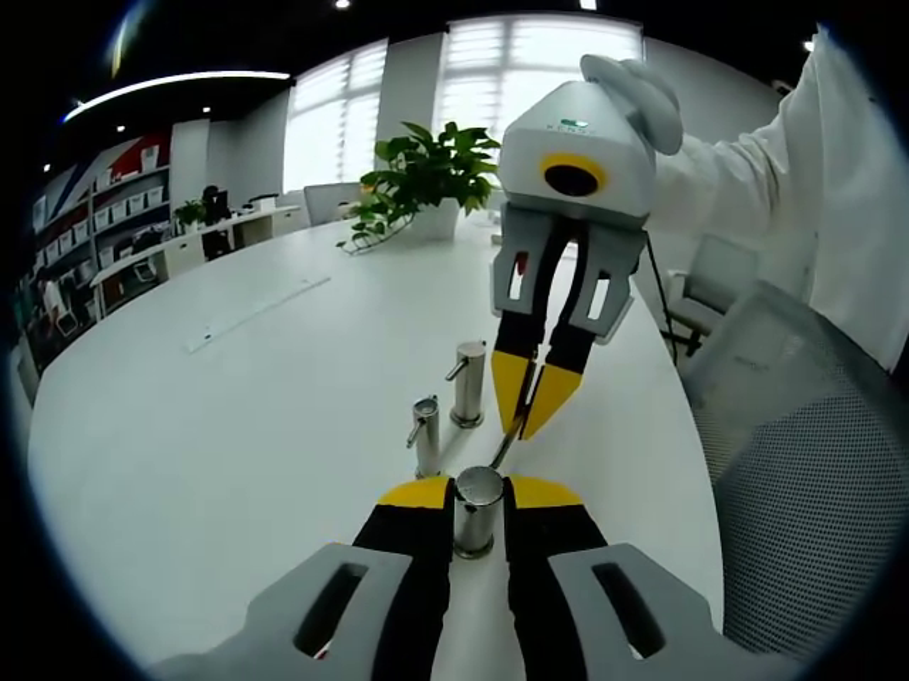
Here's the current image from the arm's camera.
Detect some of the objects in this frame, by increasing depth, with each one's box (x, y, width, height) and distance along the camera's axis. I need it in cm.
green potted plant: [337, 122, 163, 131]; 70.8 cm
gray mesh chair: [666, 234, 94, 122]; 137.4 cm
gray mesh chair: [304, 182, 57, 45]; 140.2 cm

